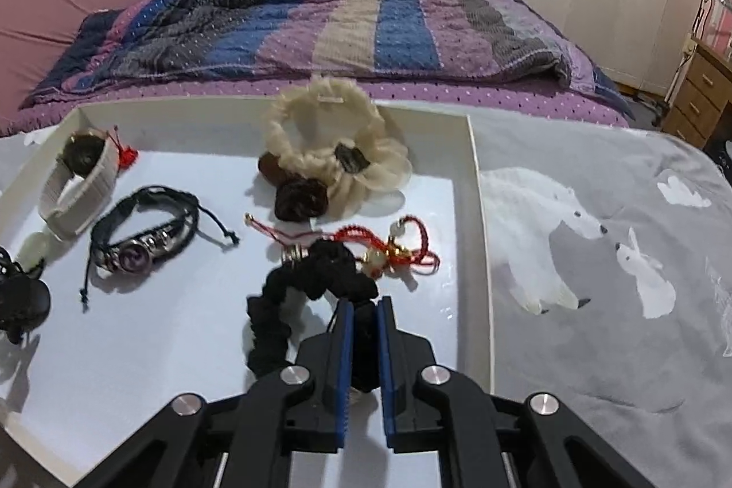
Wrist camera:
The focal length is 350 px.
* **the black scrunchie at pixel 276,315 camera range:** 13.9 cm
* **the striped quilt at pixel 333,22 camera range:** 101.0 cm
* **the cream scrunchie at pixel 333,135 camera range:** 21.0 cm
